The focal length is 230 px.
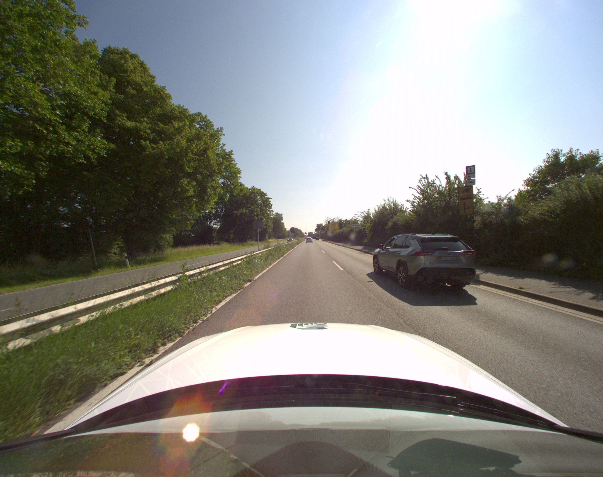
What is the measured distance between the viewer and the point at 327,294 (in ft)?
20.5

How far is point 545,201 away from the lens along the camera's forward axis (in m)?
7.61

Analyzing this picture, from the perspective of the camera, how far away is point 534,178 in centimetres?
1631

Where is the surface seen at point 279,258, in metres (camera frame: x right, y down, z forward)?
(-1.92, 1.58, 16.66)

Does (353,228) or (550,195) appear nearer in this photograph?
(550,195)

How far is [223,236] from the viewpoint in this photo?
7265 cm

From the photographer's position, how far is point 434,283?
543 centimetres

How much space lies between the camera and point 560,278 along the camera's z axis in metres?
7.07

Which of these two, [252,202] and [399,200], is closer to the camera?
[399,200]

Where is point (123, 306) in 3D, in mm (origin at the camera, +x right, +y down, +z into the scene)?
(-2626, 989, 3245)

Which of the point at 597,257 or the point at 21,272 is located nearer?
the point at 597,257

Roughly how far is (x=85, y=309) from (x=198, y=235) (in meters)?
61.9

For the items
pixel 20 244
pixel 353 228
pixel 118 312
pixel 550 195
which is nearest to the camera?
pixel 118 312

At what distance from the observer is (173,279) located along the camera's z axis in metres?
5.13

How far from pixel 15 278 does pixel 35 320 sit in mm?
13939

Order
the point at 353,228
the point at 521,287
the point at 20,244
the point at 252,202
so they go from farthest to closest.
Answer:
the point at 252,202, the point at 353,228, the point at 20,244, the point at 521,287

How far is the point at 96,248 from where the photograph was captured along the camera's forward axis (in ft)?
87.6

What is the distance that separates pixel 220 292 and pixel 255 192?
2148 inches

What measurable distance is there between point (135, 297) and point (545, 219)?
39.1ft

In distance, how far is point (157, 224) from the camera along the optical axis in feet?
64.2

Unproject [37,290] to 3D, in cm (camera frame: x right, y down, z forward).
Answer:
(-1075, 210, 904)

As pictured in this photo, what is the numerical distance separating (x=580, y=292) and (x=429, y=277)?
377 centimetres

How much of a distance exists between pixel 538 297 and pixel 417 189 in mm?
11672
